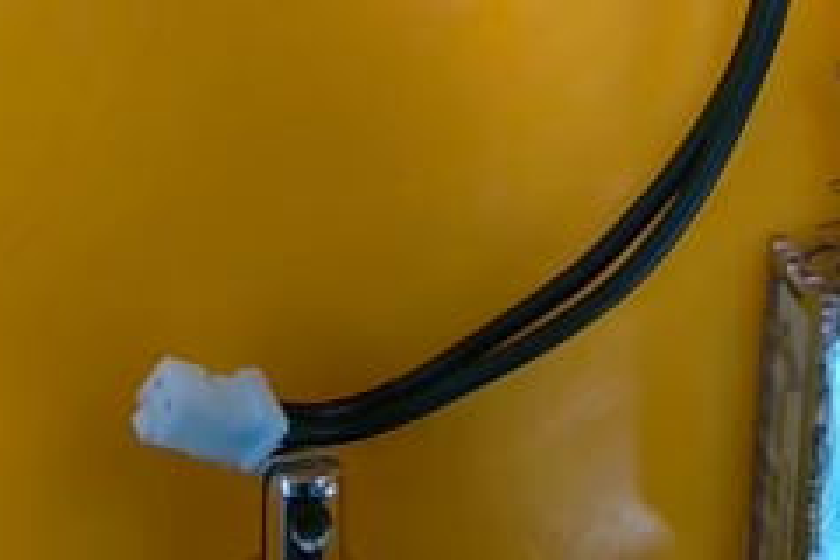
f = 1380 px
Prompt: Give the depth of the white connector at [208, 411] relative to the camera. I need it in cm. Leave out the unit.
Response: 9.6

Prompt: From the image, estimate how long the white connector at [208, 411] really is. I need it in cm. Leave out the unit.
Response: 1.1

